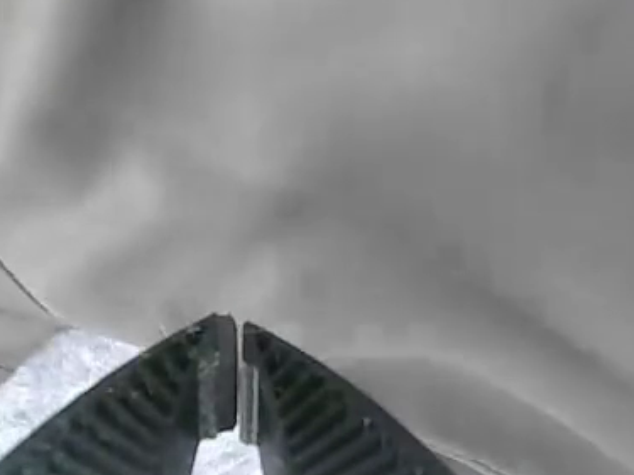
Looking at the spot at pixel x=308, y=435 and the spot at pixel x=44, y=342, the one further back is the spot at pixel x=44, y=342.
Looking at the spot at pixel x=161, y=467 and the spot at pixel x=19, y=399, the one further back is the spot at pixel x=19, y=399.
Looking at the spot at pixel x=631, y=0 and the spot at pixel x=68, y=340, the one further back is the spot at pixel x=68, y=340.
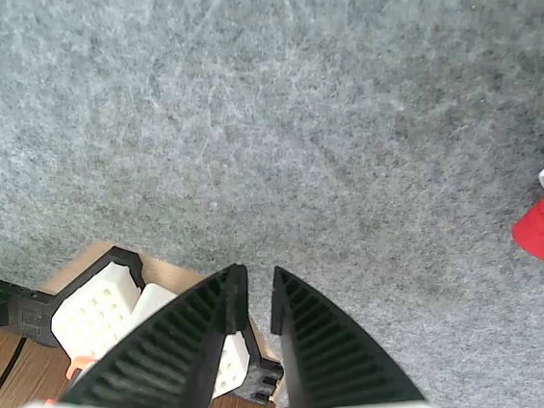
Looking at the spot at pixel x=4, y=237 and the spot at pixel x=33, y=65, the one further back is the spot at pixel x=4, y=237.
Looking at the spot at pixel x=57, y=355 and the spot at pixel x=493, y=306, the one further back is the spot at pixel x=57, y=355.
